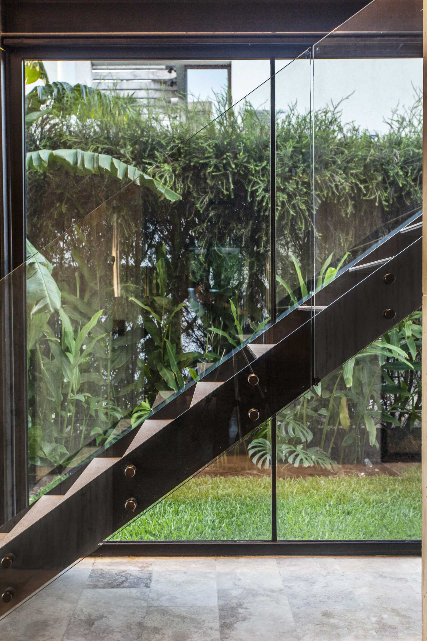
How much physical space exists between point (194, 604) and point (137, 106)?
249cm

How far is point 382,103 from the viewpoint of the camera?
7.30ft

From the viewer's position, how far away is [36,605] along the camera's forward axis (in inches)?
93.2

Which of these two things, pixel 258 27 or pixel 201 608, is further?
pixel 258 27

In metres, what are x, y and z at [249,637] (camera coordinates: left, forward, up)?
(-0.14, 2.09, -1.25)

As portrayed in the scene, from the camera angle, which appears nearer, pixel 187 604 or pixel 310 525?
pixel 187 604

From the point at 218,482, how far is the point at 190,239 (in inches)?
60.3

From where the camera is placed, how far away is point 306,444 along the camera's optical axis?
9.63 feet

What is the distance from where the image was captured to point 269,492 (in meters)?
2.89

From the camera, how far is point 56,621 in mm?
2230

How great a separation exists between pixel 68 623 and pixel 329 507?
1457 millimetres

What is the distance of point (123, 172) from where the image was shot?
9.11 ft

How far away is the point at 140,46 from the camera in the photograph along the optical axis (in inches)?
109

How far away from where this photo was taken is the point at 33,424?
200cm

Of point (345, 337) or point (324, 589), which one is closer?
point (345, 337)

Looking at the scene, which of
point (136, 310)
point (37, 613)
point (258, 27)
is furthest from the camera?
point (258, 27)

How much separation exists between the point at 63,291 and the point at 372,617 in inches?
73.0

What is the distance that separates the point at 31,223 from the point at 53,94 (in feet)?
2.26

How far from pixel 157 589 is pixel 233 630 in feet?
1.59

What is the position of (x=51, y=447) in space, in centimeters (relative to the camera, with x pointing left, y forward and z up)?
(64, 208, -50)

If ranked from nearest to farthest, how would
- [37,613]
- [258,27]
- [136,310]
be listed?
[136,310], [37,613], [258,27]

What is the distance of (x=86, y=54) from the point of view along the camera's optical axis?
2.79 metres

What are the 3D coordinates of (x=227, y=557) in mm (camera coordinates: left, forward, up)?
(-72, 2822, -1269)
